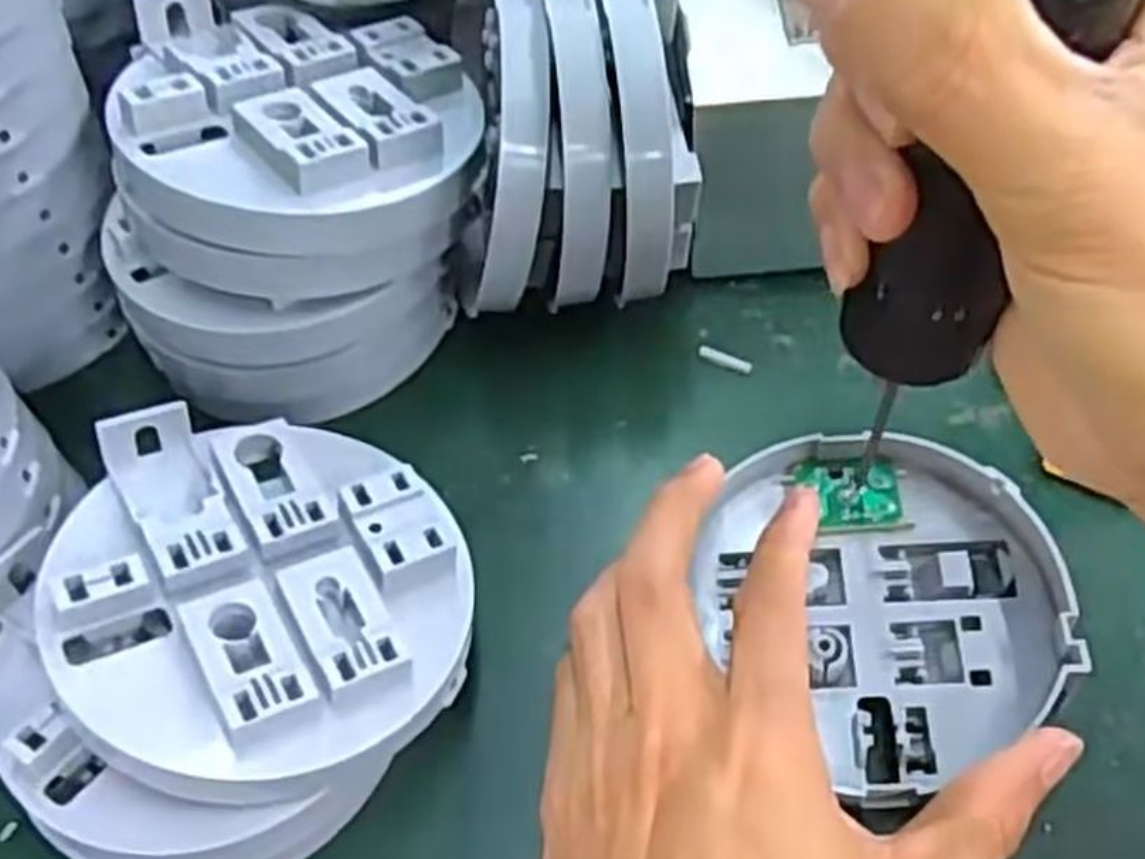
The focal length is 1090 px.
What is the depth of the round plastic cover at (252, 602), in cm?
27.3
